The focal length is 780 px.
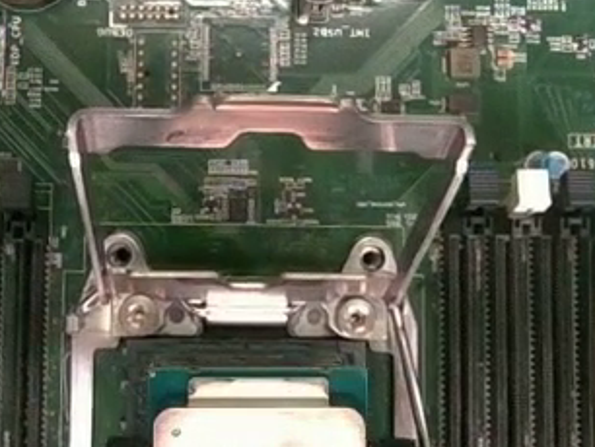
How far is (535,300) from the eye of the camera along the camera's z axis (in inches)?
6.94

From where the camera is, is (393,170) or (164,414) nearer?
(164,414)

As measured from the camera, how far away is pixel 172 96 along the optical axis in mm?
171

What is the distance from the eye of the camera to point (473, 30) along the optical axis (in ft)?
0.58

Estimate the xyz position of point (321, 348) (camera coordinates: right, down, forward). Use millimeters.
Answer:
(5, 26, 167)

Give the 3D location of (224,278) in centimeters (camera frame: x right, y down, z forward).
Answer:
(-1.6, 1.2, 16.8)

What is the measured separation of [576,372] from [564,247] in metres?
0.03

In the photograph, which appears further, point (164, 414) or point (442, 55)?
point (442, 55)

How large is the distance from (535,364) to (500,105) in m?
0.06

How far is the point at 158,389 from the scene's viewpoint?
0.16 metres

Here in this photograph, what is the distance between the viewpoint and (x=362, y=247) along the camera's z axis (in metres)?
0.17

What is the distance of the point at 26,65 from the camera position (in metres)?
0.17

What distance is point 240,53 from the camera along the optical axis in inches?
6.79

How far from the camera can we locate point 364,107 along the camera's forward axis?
0.576 feet

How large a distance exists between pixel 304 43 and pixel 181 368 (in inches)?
3.01

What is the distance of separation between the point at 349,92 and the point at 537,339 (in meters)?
0.07

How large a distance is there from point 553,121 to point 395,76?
0.04m

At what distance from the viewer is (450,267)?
0.574ft

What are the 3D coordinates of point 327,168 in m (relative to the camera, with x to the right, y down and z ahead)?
(0.006, -0.013, 0.175)
